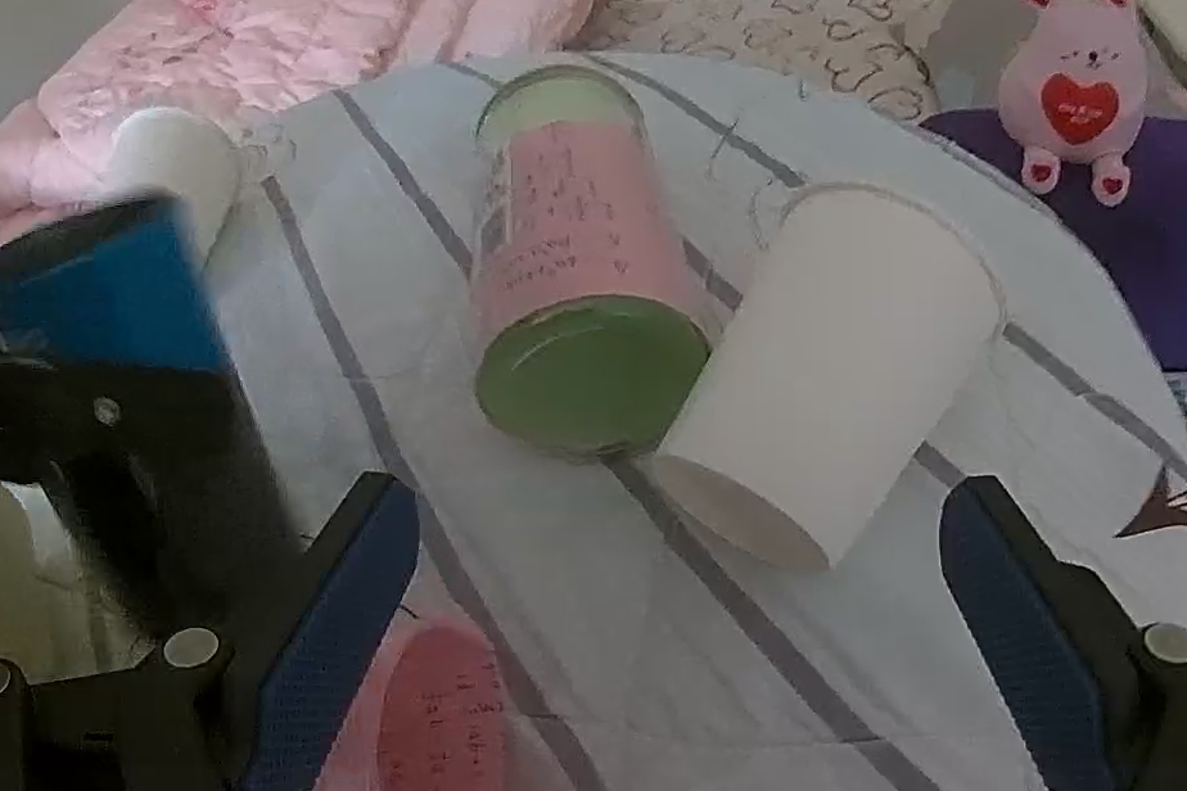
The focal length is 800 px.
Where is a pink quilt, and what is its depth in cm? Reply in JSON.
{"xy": [272, 16], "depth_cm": 101.6}
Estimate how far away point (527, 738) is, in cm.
17.0
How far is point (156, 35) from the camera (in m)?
1.058
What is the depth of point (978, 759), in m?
0.153
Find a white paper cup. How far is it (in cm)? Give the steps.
Pixel: (865, 322)
Edges: (731, 321), (929, 432)
Span in the image = sqrt((929 - 731)^2 + (432 - 321)^2) = 227 px
True span ≈ 5.8 cm
Depth = focal length * true span / span in the image = 800 * 5.8 / 227 = 20.4 cm
